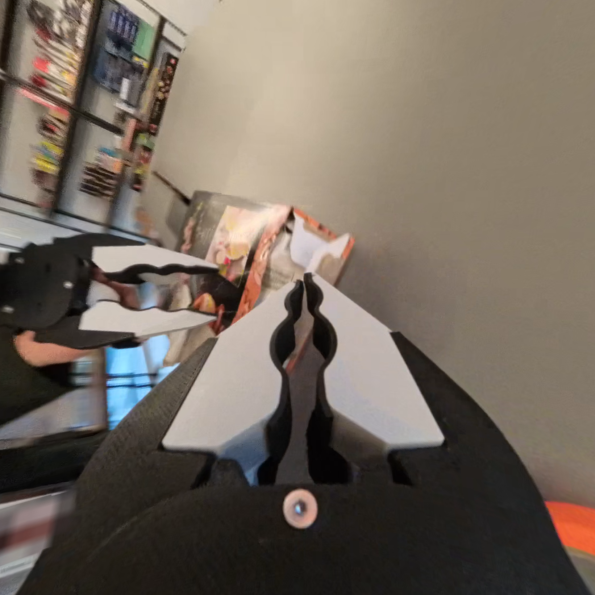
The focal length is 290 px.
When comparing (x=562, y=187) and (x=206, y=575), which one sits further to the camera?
(x=562, y=187)

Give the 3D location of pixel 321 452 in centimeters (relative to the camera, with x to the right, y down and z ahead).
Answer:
(2.0, 12.1, 22.2)

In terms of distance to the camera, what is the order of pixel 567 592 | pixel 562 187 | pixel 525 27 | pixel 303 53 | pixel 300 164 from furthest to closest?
1. pixel 303 53
2. pixel 300 164
3. pixel 525 27
4. pixel 562 187
5. pixel 567 592

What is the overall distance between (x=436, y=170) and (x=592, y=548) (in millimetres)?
202

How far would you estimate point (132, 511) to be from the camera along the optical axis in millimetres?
53

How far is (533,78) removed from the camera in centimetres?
16.5

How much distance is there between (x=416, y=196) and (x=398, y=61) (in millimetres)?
132

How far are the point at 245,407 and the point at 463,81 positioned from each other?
0.812 feet

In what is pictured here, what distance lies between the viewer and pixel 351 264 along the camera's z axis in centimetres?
24.4

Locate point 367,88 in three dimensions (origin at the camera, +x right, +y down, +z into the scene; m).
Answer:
(0.065, -0.190, 0.271)

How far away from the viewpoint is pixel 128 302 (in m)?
0.31

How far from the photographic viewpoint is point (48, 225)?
3.77 meters

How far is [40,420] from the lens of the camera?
1.77 meters

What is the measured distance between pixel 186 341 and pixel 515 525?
0.942 feet

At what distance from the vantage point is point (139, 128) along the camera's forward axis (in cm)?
177.2

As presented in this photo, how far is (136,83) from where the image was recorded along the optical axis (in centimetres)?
325.5

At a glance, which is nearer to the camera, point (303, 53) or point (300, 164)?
point (300, 164)

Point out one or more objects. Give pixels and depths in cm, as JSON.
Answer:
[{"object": "distant shelves", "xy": [70, 101], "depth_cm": 314.5}]
